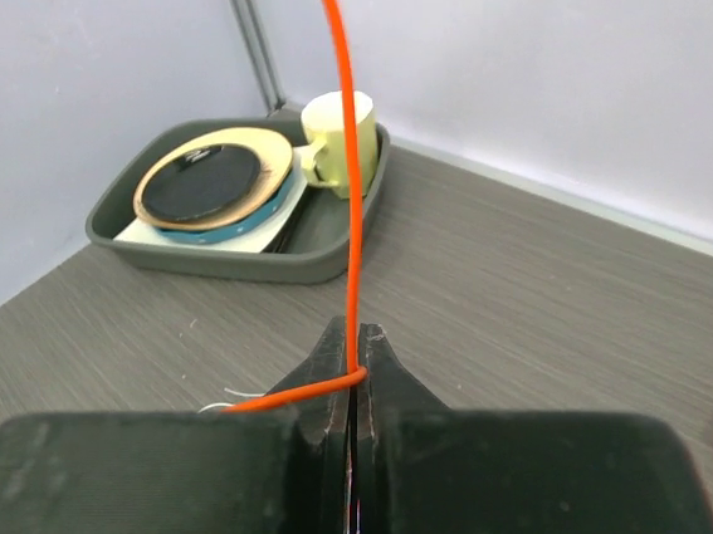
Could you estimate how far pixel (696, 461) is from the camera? 0.357 metres
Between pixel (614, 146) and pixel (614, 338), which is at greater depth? Pixel (614, 146)
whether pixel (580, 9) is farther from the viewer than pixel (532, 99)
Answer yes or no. No
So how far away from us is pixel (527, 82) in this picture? 0.538 metres
